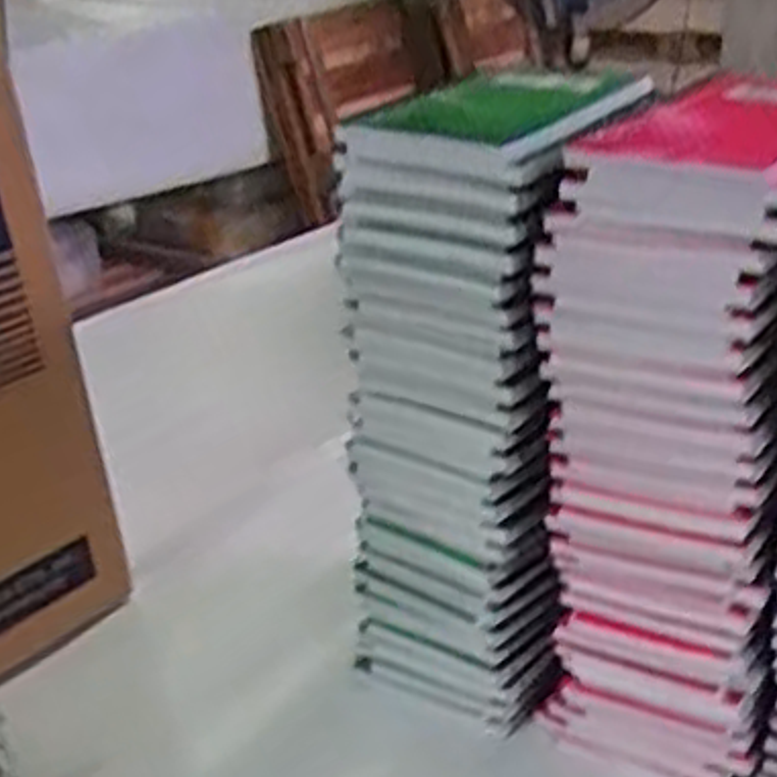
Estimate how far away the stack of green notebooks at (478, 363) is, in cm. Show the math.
Endpoints: (507, 70), (400, 688)
Real size ≈ 29.6 cm
Apparent size = √((507 − 400)² + (688 − 70)²) = 627 px
Focal length ≈ 1240 px
Distance from the camera = focal length × real size / apparent size = 1240 × 29.6 / 627 = 58.5 cm
